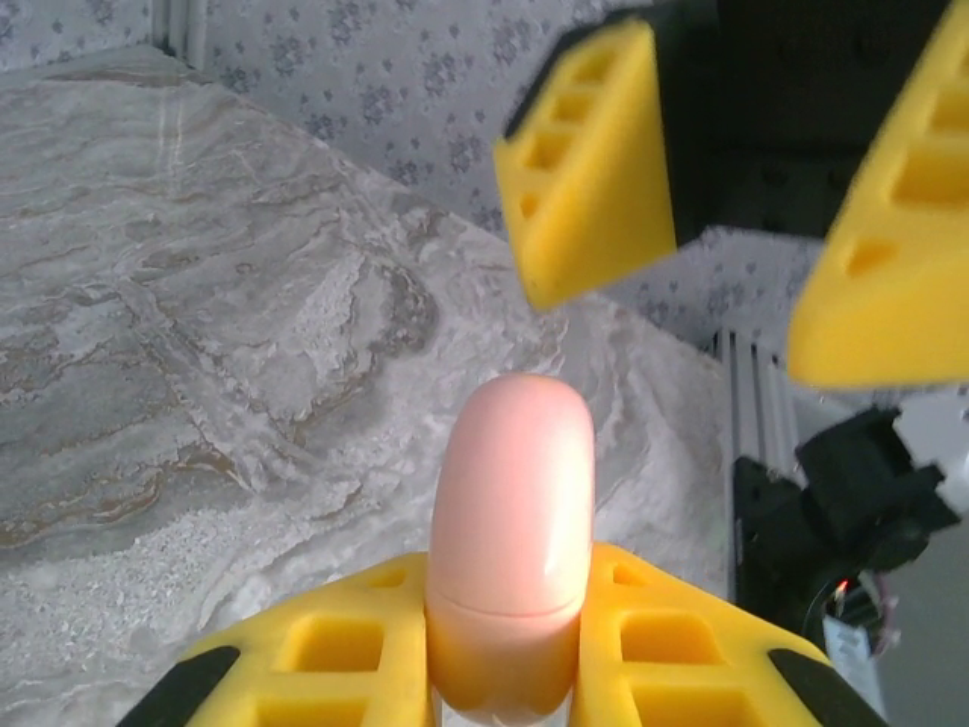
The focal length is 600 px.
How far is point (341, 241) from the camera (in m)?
0.536
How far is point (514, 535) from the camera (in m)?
0.067
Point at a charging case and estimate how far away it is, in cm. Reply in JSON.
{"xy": [512, 508], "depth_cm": 6.8}
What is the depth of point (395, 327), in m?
0.487
